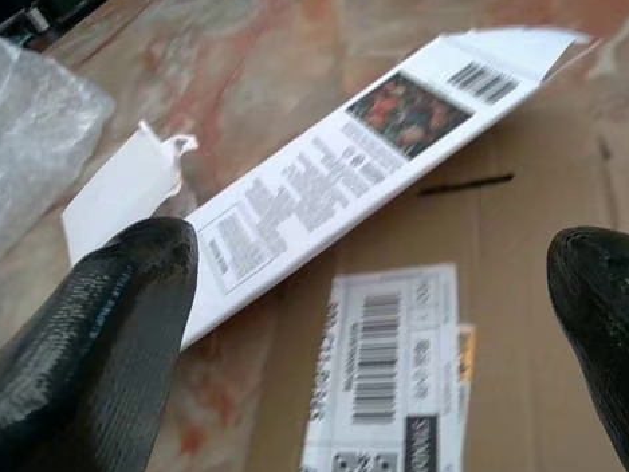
[INFO] the spot at pixel (223,55) observed depth (cm): 43.5
[INFO] estimated depth of the spot at pixel (32,165) (cm): 37.7
[INFO] depth difference (the spot at pixel (99,220) farther than the spot at pixel (305,330)) (cm): 9.5
[INFO] the spot at pixel (606,19) z-depth (cm): 27.3
[INFO] range to the spot at pixel (133,177) (cm): 31.5
[INFO] the spot at pixel (172,432) depth (cm): 20.5
